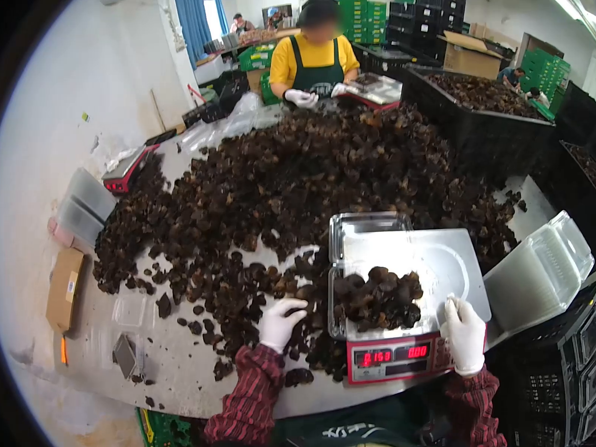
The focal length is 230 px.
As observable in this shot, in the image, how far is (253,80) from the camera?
8.126ft

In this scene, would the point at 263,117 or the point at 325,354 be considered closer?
the point at 325,354

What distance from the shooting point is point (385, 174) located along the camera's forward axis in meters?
0.528

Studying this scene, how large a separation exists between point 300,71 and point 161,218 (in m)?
0.925

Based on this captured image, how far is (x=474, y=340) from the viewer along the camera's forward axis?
0.748 ft

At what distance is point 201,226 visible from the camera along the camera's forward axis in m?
0.641

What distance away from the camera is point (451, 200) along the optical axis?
19.43 inches

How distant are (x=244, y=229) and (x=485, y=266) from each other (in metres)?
0.673

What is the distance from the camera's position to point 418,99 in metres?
0.630

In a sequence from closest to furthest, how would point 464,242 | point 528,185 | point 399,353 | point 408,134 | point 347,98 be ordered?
point 399,353, point 464,242, point 408,134, point 528,185, point 347,98

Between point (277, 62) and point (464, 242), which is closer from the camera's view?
point (464, 242)

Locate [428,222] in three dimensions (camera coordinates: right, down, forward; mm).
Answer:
(318, -5, 500)

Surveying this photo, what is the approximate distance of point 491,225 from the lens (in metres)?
0.492

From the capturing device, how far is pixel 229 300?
52.6 centimetres

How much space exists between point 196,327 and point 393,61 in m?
1.456

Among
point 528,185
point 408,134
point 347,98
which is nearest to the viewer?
point 408,134

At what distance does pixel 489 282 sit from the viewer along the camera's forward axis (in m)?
0.376

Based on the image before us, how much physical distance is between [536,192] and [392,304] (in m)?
0.872

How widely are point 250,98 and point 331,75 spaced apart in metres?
1.680

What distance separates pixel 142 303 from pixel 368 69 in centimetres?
165.6

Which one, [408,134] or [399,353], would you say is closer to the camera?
[399,353]

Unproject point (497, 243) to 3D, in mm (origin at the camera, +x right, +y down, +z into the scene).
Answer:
(536, 49, 449)

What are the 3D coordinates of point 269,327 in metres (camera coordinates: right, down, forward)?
(-0.059, 0.194, 0.404)
